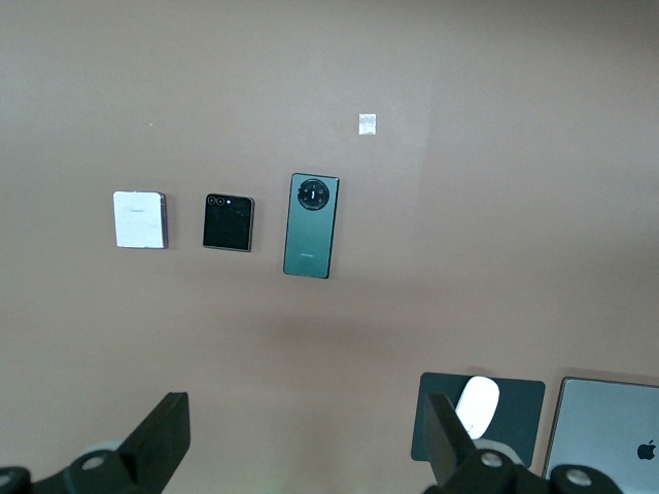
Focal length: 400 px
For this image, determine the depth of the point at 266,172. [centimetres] roughly 60.4 cm
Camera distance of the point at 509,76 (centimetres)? roughly 57.1 cm
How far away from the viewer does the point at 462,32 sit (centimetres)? roughly 56.1 cm
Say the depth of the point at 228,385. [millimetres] roughly 665 mm
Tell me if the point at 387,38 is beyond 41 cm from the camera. yes
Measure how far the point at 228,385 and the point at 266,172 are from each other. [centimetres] roughly 35.7 cm
